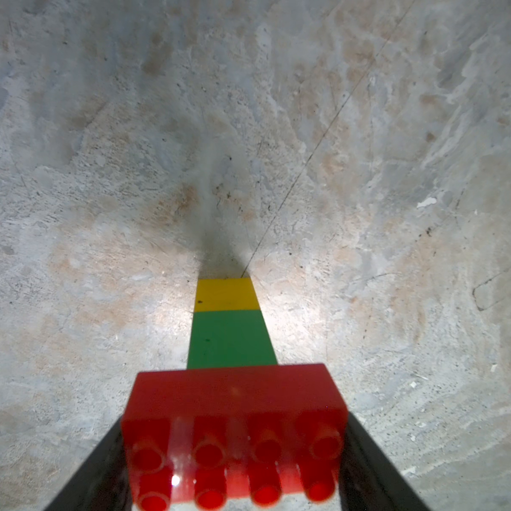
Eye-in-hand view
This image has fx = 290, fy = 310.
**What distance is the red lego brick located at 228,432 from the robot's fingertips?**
Roughly 16 millimetres.

